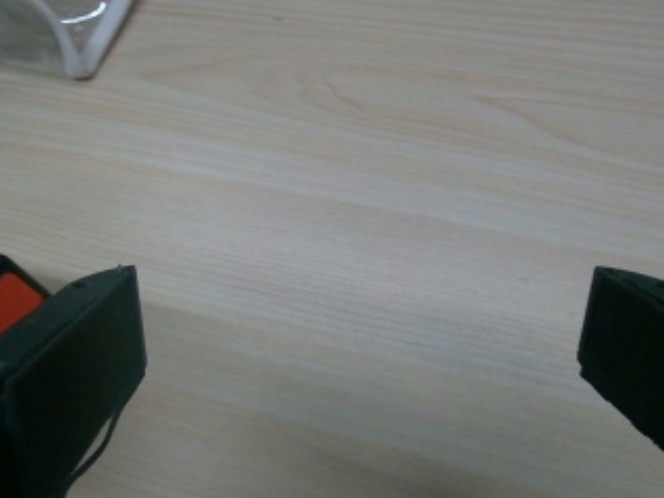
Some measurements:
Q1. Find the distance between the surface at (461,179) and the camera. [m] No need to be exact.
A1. 0.18 m

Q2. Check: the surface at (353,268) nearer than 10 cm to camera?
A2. Nope

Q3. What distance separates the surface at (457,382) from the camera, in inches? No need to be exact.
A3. 5 in

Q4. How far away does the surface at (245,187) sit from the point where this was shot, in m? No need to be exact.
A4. 0.18 m

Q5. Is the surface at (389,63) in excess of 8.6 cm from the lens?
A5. Yep

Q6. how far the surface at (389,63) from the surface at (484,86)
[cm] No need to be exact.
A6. 5 cm

